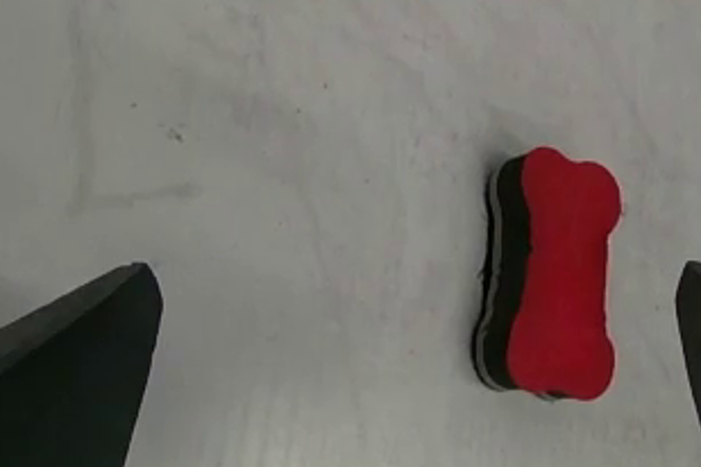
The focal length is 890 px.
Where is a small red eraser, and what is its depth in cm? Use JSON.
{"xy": [543, 343], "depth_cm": 24.6}
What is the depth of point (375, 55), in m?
0.260
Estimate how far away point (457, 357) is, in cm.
25.4
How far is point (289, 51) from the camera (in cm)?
24.5
